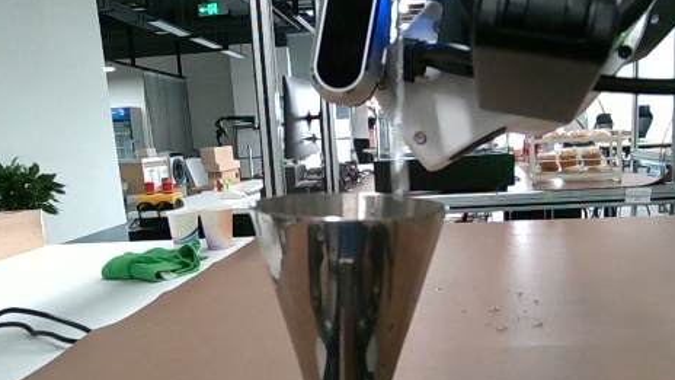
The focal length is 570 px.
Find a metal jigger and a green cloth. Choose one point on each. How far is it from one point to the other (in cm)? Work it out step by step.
Metal jigger: pixel (348, 256), depth ≈ 11.8 cm
Green cloth: pixel (157, 264), depth ≈ 99.0 cm
Gap in the image plane ≈ 39.5 cm
Depth gap = 99.0 − 11.8 = 87.2 cm
Total distance = √(gap in the image plane² + depth gap²) = √(39.5² + 87.2²) = 95.7 cm
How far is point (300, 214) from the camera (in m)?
0.149
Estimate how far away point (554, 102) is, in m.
0.187
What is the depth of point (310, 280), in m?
0.121
